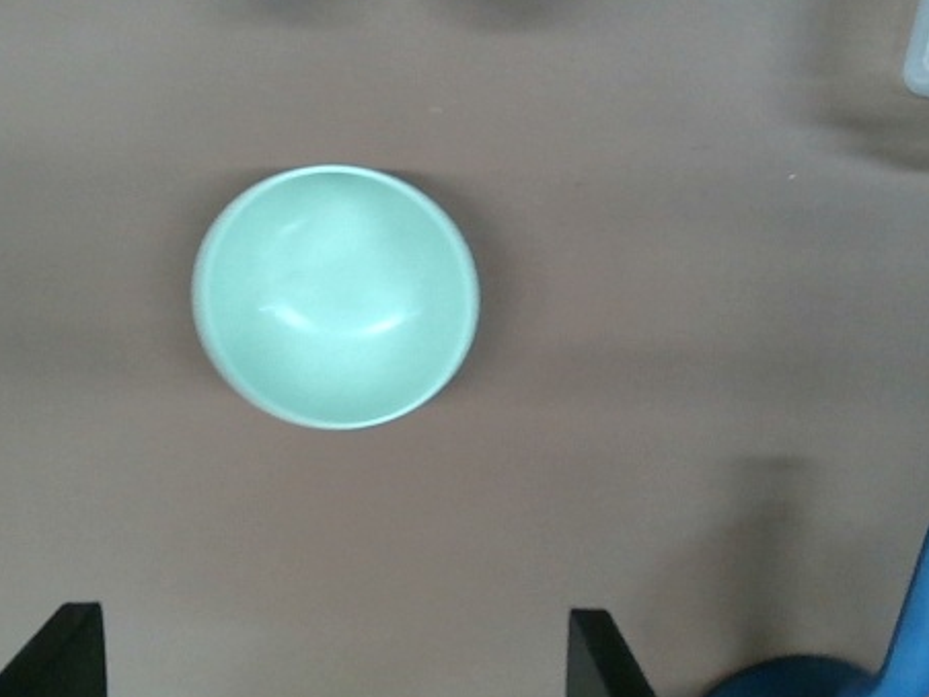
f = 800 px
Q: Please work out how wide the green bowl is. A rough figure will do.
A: 138 mm, roughly.
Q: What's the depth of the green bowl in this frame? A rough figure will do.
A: Looks like 432 mm.
